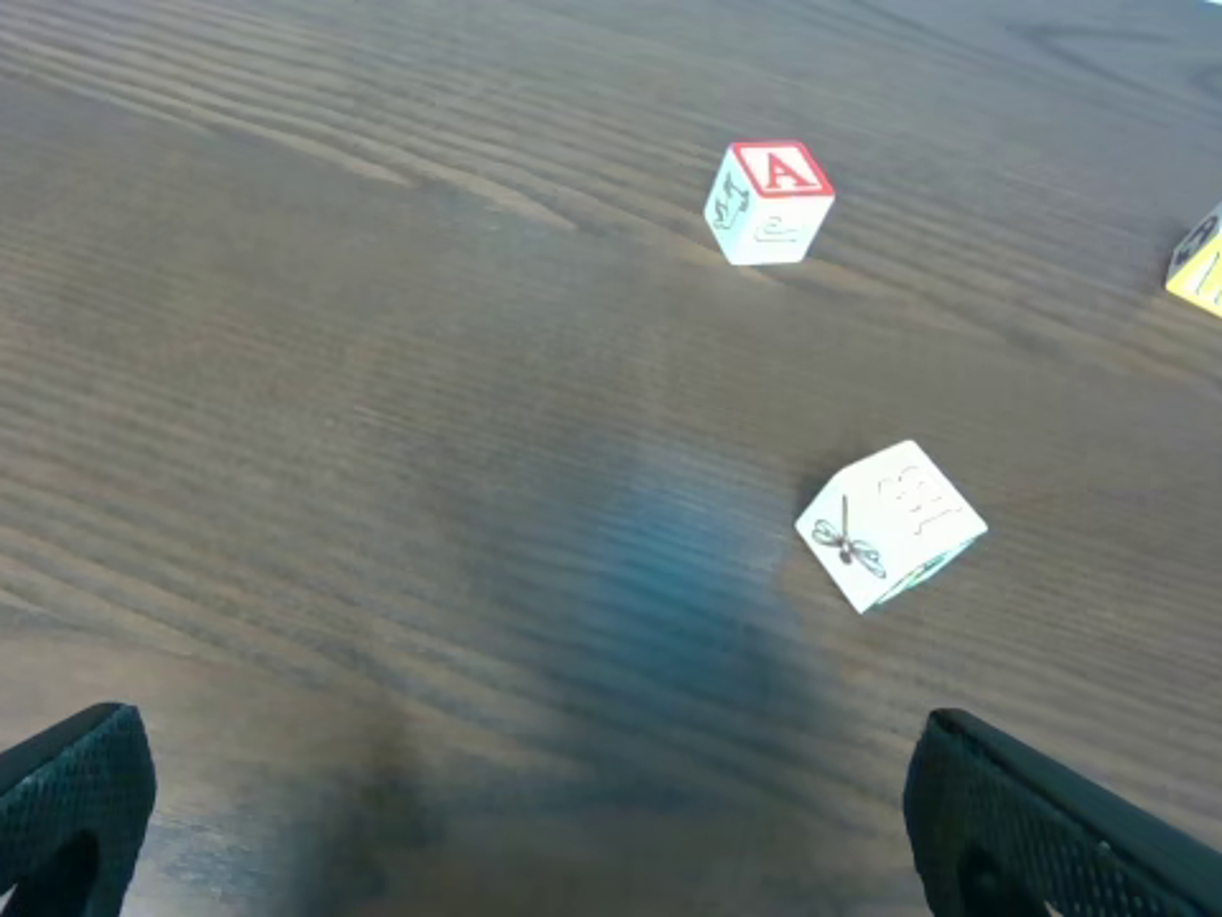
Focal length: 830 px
Give your best guess for how wide the pale block located at (767, 205) is. Roughly is fine. 4 cm.
